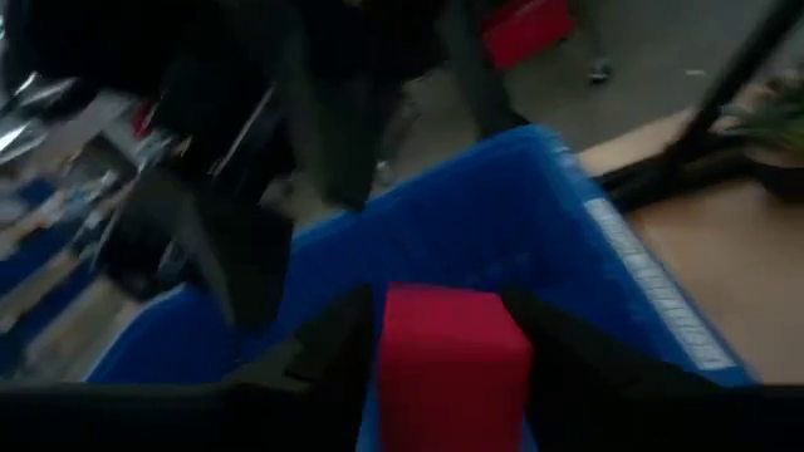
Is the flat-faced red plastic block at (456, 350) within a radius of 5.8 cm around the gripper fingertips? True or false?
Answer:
true
